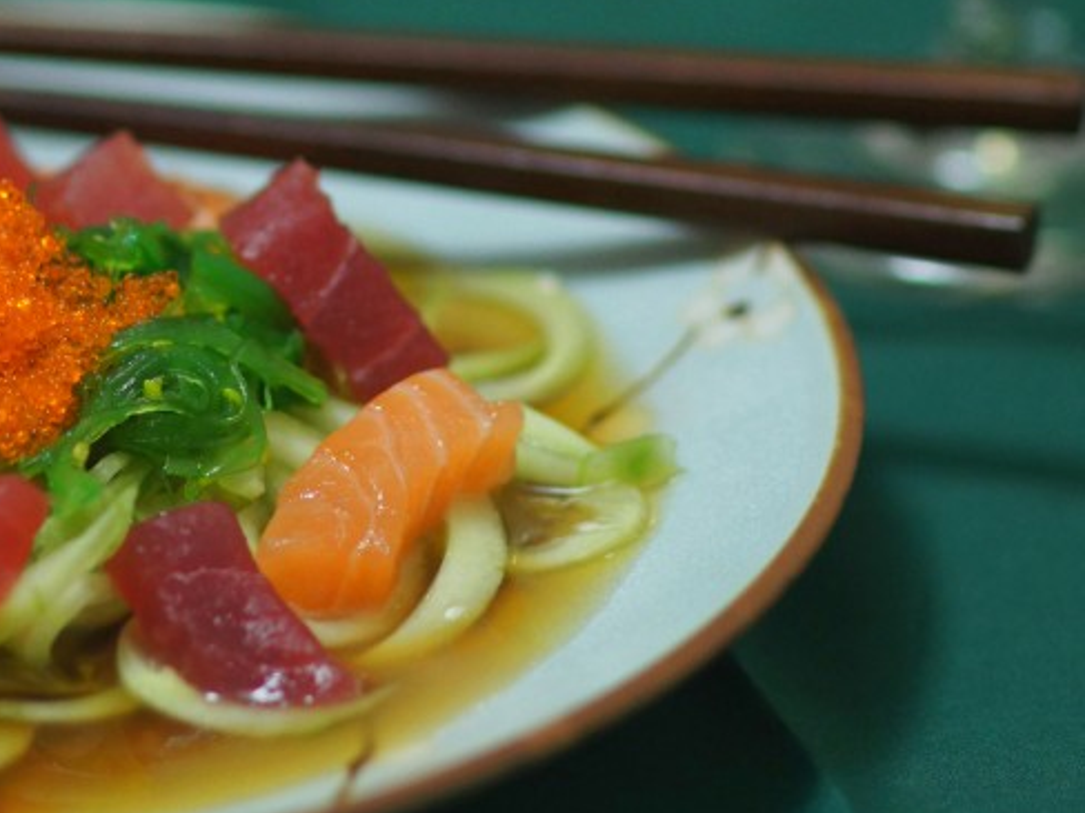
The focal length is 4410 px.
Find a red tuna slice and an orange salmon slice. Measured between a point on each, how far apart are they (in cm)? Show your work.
Red tuna slice: pixel (223, 611), depth ≈ 54.2 cm
Orange salmon slice: pixel (385, 489), depth ≈ 56.3 cm
Gap across the image ≈ 2.4 cm
Depth gap = 56.3 − 54.2 = 2.1 cm
Straight-line distance = √(gap across the image² + depth gap²) = √(2.4² + 2.1²) = 3.2 cm
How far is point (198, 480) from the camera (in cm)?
56.9
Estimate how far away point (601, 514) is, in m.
0.576
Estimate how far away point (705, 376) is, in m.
0.604
